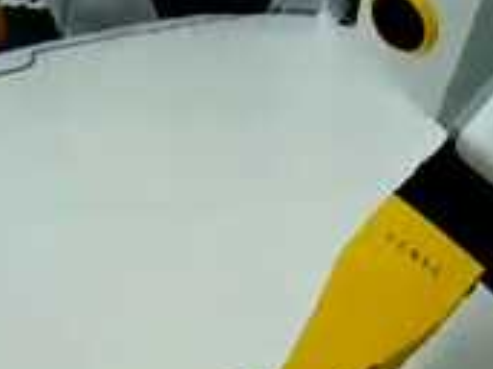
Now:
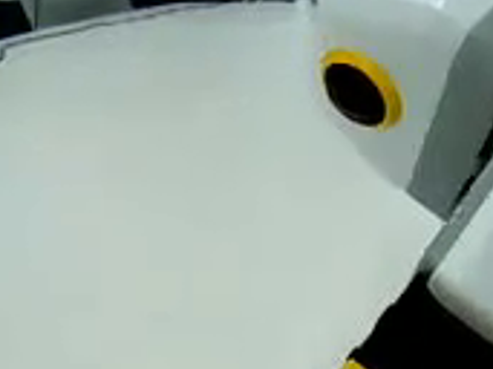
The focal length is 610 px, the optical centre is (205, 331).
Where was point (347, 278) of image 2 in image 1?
hidden
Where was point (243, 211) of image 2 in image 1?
[263, 204]
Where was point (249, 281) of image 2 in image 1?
[267, 262]
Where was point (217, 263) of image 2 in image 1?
[239, 247]
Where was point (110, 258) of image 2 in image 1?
[142, 241]
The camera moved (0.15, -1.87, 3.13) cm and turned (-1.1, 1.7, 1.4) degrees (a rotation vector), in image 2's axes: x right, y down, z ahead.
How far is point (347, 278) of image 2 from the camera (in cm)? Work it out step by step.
In image 1: hidden, so can't triangulate
Estimated depth ≈ 27.4 cm
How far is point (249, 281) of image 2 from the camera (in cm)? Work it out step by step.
In image 1: (267, 262)
Lens distortion: small
With the camera's turn undone = (267, 262) rotated by (1.1, -1.7, -1.4) degrees = (247, 249)
Shift in y = 249 - 281 = -32 px
Pixels from centre = 249 - 331 = -82 px
Depth = (focal length · move down - pixels from centre · move ahead) / shift = (610 · (-1.87) - (-82) · 3.13) / (-32) = (-1140.7 - (-256.66)) / (-32) = -884.04 / (-32) = 27.6 cm
